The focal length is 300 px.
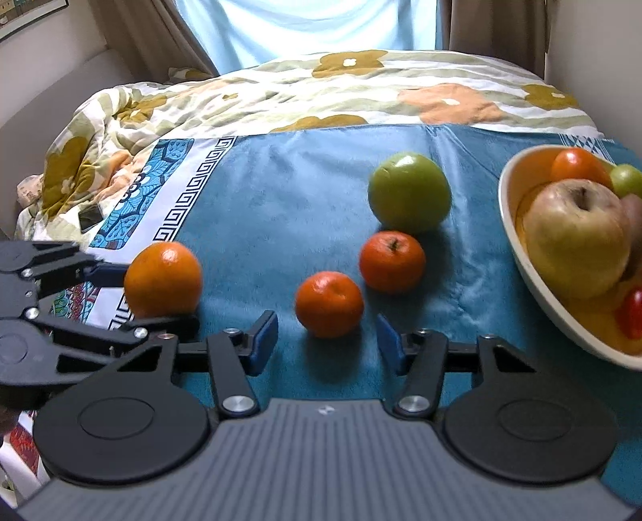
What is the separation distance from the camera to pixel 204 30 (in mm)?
1228

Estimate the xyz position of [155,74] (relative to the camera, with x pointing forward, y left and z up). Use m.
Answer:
(1.337, 0.995, 1.010)

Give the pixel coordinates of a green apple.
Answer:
(409, 192)

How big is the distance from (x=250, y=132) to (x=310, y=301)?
0.728 m

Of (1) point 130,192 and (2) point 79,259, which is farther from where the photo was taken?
(1) point 130,192

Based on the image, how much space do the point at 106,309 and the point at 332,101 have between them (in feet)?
2.515

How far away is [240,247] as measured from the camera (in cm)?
22.8

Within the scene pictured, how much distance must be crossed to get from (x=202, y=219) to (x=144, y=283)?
0.362 feet

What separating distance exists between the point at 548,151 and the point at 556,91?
0.902 metres

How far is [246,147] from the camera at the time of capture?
1.074ft

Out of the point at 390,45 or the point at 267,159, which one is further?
the point at 390,45

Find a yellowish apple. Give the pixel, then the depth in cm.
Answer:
[578,237], 11.2 cm

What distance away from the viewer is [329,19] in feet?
3.847

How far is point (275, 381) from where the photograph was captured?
156mm

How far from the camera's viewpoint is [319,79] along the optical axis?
929 mm

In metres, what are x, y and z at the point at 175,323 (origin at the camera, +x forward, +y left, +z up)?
(0.160, 0.089, -0.047)

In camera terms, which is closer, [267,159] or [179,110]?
[267,159]

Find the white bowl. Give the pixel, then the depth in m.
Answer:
[510, 225], 0.154 m

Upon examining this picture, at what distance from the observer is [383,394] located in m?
0.142

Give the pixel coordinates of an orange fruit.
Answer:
[578, 164]

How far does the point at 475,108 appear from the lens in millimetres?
669
